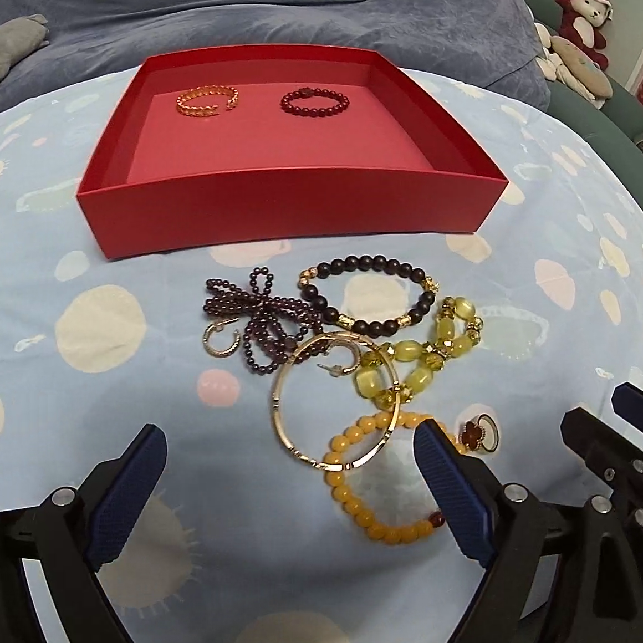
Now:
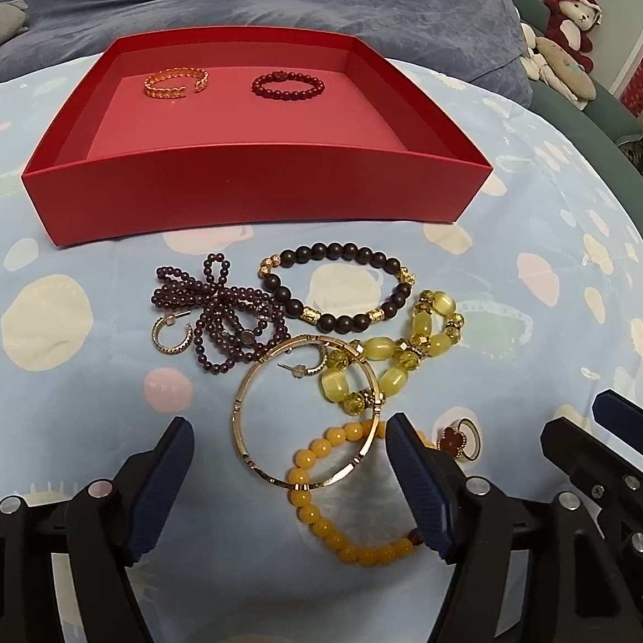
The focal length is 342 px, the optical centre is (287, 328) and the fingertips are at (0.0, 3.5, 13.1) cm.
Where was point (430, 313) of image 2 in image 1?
[453, 318]
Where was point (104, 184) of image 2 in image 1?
[155, 204]
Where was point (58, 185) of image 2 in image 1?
[110, 204]
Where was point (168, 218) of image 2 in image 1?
[213, 233]
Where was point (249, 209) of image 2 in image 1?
[287, 225]
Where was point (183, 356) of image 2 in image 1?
[232, 358]
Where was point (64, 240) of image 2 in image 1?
[115, 254]
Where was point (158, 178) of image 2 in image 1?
[203, 198]
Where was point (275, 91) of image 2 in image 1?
[303, 108]
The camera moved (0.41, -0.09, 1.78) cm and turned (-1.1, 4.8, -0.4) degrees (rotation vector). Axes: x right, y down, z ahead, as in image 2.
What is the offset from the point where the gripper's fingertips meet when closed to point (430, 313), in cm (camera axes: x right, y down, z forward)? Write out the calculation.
Same point in image 1: (453, 318)
Lens distortion: too large to triangulate
Depth ≈ 15.4 cm
Right of the camera ≈ 6.9 cm
Down from the camera ≈ -0.7 cm
Offset = (right, down, depth) − fingertips = (6.9, -0.7, 15.4) − (0.0, 3.5, 13.1) = (6.9, -4.2, 2.3) cm
Would closing now pinch that exact spot? no
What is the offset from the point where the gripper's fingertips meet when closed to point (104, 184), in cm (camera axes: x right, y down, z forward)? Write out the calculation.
Same point in image 1: (155, 204)
Lens distortion: too large to triangulate
Depth ≈ 12.3 cm
Right of the camera ≈ -7.9 cm
Down from the camera ≈ -6.2 cm
Offset = (right, down, depth) − fingertips = (-7.9, -6.2, 12.3) − (0.0, 3.5, 13.1) = (-7.9, -9.7, -0.8) cm
Would closing now pinch that exact spot? no
